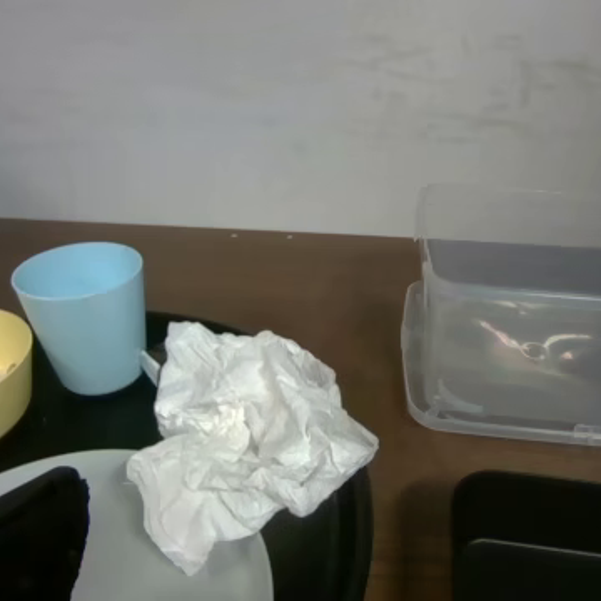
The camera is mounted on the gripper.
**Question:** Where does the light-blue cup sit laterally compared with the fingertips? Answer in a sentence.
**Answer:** It's 7.3 inches to the left.

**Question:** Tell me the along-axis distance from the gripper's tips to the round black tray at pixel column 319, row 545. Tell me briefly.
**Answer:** 4.7 inches more.

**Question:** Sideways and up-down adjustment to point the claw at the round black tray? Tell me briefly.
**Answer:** About 0.5 inches to the left and 5.9 inches down.

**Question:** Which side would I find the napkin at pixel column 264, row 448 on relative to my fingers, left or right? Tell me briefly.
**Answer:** Going by the photo, left.

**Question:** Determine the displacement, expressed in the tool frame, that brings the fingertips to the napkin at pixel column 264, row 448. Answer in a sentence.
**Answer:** Measured from the fingertips in gripper coordinates, the napkin at pixel column 264, row 448 lies 1.6 inches to the left, 4.3 inches down and 5.6 inches forward.

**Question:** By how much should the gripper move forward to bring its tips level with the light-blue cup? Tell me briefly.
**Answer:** Around 10.7 inches to go.

